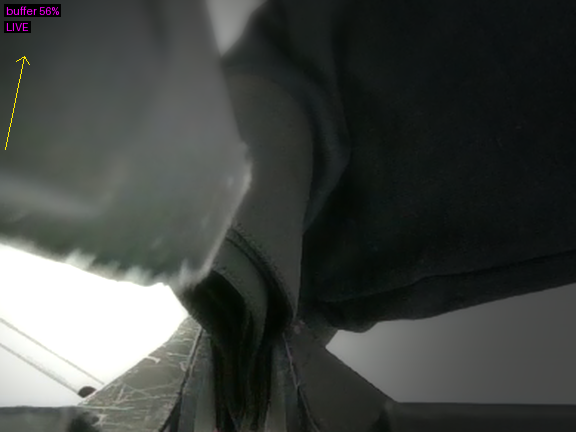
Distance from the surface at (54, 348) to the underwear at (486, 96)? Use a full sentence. The Euclidean distance from the underwear at (486, 96) to the surface at (54, 348) measures 17.4 centimeters.
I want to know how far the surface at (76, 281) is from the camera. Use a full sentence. The depth of the surface at (76, 281) is 19.6 centimeters.
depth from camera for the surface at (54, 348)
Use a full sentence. The depth of the surface at (54, 348) is 21.5 centimeters.
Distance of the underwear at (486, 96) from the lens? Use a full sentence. The z-distance from the camera to the underwear at (486, 96) is 17.1 centimeters.
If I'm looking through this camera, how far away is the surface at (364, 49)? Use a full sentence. The surface at (364, 49) is at a depth of 18.0 centimeters.
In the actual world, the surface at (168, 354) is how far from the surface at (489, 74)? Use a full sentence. The distance separating the surface at (168, 354) and the surface at (489, 74) is roughly 12.3 centimeters.
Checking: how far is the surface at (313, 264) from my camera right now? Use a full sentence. The surface at (313, 264) is at a depth of 18.5 centimeters.
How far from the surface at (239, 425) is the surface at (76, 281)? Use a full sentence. Going straight from the surface at (76, 281) to the surface at (239, 425) covers 10.2 centimeters.
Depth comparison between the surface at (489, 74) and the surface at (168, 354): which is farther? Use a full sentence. Of the surface at (489, 74) and the surface at (168, 354), the one farther from the camera is the surface at (489, 74).
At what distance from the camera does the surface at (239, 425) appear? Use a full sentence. Seen from the camera, the surface at (239, 425) lies at a depth of 11.9 centimeters.
